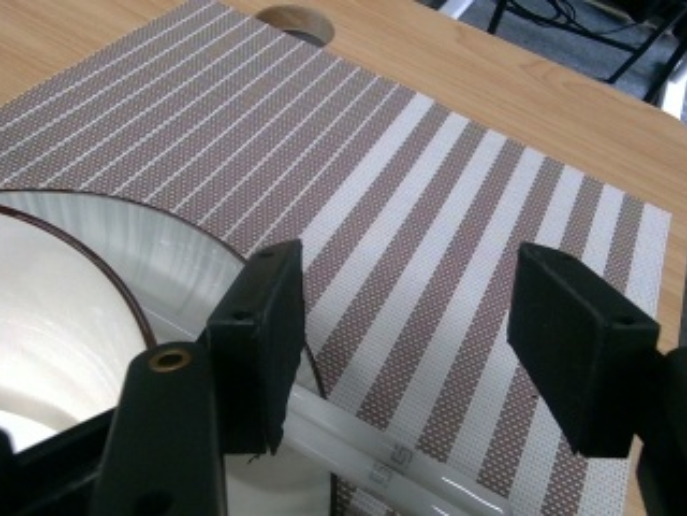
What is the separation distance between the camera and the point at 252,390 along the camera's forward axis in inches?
2.84

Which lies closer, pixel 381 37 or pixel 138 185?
pixel 138 185

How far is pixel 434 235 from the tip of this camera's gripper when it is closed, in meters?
0.10

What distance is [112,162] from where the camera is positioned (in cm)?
20.8

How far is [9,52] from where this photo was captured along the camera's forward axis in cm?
24.0

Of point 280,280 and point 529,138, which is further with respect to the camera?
point 529,138

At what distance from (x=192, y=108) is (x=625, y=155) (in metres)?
0.24

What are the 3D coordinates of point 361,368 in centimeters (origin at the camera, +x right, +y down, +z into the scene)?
(0.7, 4.0, 17.0)

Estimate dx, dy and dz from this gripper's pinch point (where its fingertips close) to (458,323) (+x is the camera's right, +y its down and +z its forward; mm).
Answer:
(33, 20, 73)

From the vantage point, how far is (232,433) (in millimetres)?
75

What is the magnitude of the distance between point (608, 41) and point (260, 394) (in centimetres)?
169.9

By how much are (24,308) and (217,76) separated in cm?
17.6

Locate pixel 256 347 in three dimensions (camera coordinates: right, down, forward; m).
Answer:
(-0.013, 0.013, 0.071)

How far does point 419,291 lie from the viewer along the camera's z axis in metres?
0.19

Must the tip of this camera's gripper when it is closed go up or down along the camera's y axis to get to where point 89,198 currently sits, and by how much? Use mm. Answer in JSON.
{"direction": "up", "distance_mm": 26}

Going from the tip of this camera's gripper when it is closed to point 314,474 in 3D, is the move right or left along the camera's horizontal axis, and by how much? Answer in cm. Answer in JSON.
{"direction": "left", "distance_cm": 2.0}

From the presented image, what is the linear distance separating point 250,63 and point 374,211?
0.12 m

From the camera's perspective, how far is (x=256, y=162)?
8.61 inches

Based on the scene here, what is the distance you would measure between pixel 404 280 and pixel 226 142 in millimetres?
107

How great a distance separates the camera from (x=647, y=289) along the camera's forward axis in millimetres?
206

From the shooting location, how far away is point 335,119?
9.56 inches

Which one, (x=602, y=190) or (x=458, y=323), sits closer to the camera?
(x=458, y=323)

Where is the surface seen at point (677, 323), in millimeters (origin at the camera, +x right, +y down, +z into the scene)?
(147, 29, 198)

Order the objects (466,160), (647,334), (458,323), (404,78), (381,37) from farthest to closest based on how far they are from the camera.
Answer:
(381,37) → (404,78) → (466,160) → (458,323) → (647,334)

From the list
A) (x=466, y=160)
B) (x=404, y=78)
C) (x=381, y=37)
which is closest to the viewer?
(x=466, y=160)

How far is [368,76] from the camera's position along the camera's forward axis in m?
0.27

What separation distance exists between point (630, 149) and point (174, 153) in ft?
0.81
